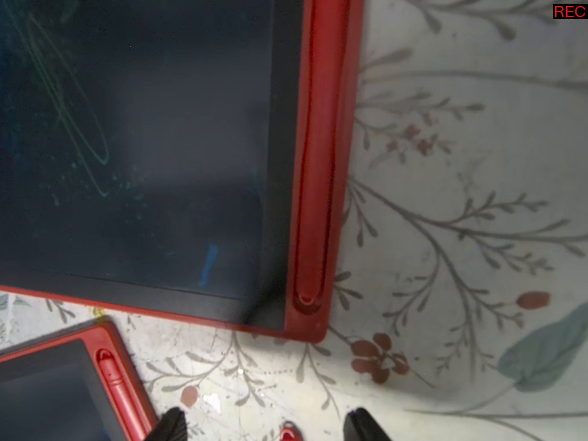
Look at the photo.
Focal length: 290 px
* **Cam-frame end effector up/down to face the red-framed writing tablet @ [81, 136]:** up
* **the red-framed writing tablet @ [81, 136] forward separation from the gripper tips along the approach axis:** 5.4 centimeters
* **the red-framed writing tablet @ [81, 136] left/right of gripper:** left
